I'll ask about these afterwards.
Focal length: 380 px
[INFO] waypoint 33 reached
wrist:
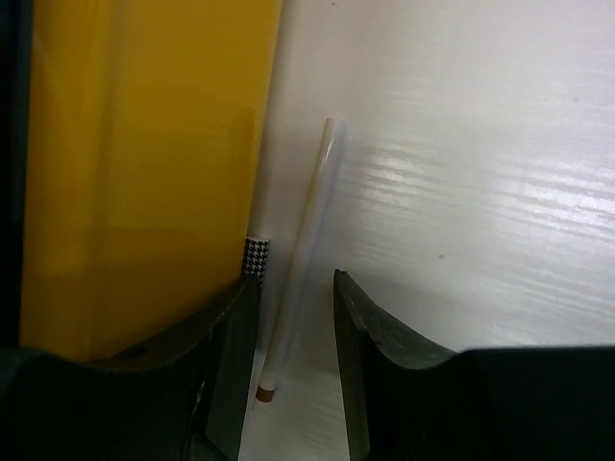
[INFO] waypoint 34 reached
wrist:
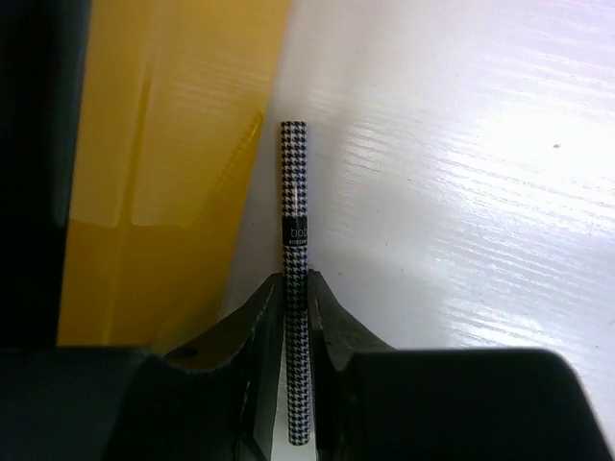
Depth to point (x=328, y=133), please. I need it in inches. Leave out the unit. 5.5
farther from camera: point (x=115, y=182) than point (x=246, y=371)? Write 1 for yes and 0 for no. 1
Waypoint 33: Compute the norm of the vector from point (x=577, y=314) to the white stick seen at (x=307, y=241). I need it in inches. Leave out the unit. 3.9
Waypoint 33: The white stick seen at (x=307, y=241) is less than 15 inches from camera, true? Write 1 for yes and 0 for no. 1
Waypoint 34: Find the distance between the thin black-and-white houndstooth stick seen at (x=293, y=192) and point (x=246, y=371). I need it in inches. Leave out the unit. 3.0
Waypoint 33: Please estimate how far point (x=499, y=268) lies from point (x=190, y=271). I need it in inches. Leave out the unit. 4.2
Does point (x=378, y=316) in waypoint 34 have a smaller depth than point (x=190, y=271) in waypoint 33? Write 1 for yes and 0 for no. 0
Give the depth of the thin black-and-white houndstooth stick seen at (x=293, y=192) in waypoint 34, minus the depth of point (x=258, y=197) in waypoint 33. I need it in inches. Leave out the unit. -0.9
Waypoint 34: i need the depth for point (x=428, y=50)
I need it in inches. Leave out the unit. 5.1
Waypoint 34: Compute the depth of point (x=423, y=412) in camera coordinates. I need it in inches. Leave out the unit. 1.2
